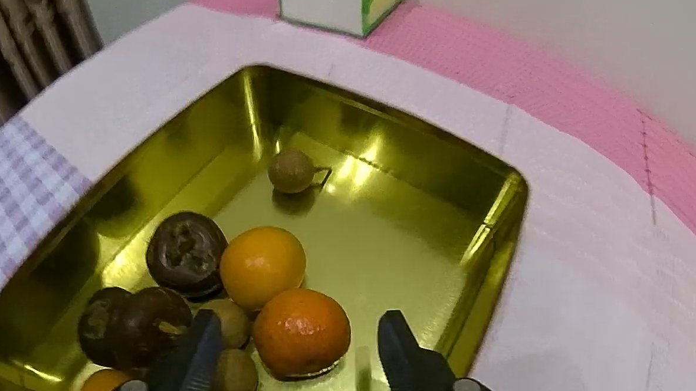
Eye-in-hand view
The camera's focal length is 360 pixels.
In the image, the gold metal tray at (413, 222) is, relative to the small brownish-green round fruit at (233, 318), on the right.
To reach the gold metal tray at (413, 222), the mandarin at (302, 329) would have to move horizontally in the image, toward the right.
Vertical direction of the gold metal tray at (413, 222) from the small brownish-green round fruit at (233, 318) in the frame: up
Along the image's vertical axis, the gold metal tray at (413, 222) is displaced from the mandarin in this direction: up.
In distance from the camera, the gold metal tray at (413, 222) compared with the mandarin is farther.
